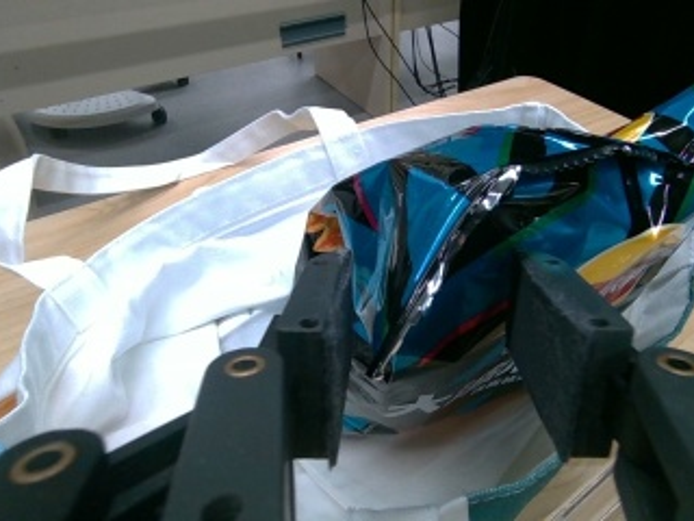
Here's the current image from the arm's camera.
> What is the Euclidean distance between the shiny blue snack bag at column 528, row 205 and the spot at column 421, row 276?
0.024 m
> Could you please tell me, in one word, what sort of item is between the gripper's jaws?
Packet
> From the camera, how far is the spot at column 122, row 105?
1.681 m
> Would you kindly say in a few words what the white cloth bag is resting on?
On the table
> What's the distance to the shiny blue snack bag at column 528, row 205 from the camera position?
0.087 m
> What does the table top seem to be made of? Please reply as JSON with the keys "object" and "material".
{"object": "table top", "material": "wood"}
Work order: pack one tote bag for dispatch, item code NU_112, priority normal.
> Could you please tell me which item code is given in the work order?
Item code NU_112
